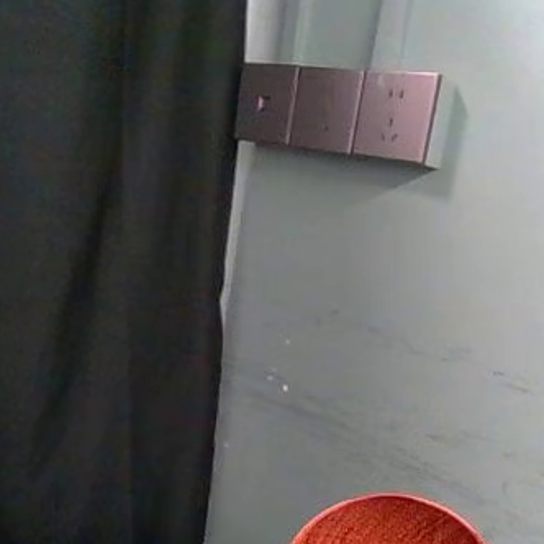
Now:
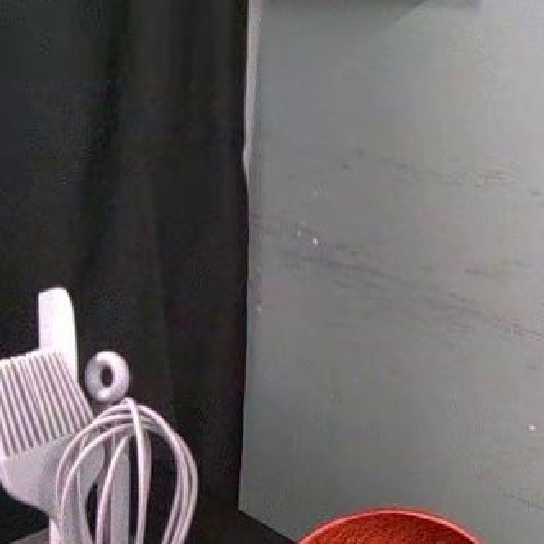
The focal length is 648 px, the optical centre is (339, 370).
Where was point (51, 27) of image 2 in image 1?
[45, 180]
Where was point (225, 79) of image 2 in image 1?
[209, 230]
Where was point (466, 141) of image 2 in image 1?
[434, 316]
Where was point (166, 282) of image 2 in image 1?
[135, 415]
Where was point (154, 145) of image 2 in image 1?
[135, 287]
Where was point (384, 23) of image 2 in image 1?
[362, 199]
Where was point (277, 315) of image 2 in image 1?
[244, 453]
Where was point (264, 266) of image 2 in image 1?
[234, 404]
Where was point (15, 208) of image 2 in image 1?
out of view
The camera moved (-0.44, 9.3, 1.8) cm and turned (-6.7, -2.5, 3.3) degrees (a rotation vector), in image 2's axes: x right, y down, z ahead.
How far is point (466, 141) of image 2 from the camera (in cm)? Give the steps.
In image 1: (434, 316)
Lens distortion: small
Corrected for the turn = (434, 316) rotated by (6.7, 2.5, -3.3) degrees = (459, 232)
Disparity in y = 232 - 141 = 91 px
Pixels from centre = 232 - 370 = -138 px
Depth = (focal length × move down - pixels from centre × move ahead) / disparity = (648 × 9.3 - (-138) × 1.8) / 91 = (6026.4 - (-248.4)) / 91 = 6274.8 / 91 = 69.0 cm
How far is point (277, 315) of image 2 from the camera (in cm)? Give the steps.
In image 1: (244, 453)
Lens distortion: small
Corrected for the turn = (244, 453) rotated by (6.7, 2.5, -3.3) degrees = (276, 381)
Disparity in y = 381 - 315 = 66 px
Pixels from centre = 381 - 370 = 11 px
Depth = (focal length × move down - pixels from centre × move ahead) / disparity = (648 × 9.3 - 11 × 1.8) / 66 = (6026.4 - 19.8) / 66 = 6006.6 / 66 = 91.0 cm
